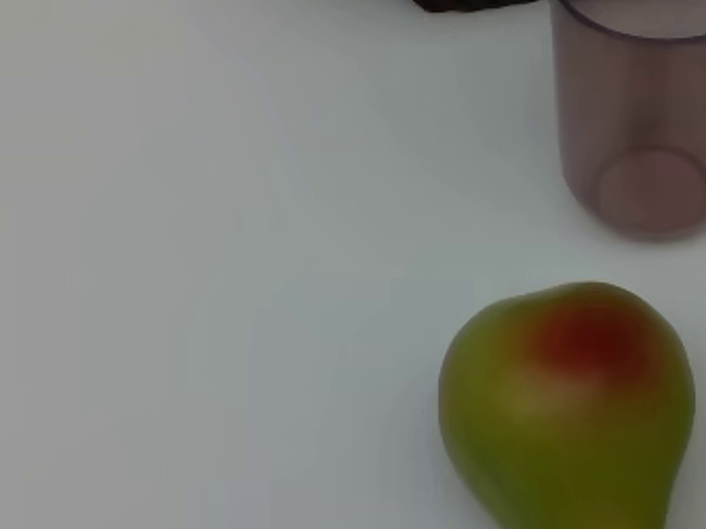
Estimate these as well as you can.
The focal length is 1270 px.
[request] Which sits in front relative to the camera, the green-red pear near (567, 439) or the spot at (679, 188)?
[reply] Of the green-red pear near (567, 439) and the spot at (679, 188), the camera is closer to the green-red pear near (567, 439).
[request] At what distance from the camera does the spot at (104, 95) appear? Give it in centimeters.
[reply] In this image, the depth of the spot at (104, 95) is roughly 49.9 cm.
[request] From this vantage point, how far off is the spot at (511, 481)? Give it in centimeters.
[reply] Measured from the camera, the spot at (511, 481) is 33.6 cm away.
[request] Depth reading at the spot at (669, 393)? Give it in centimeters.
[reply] The depth at the spot at (669, 393) is 33.5 cm.
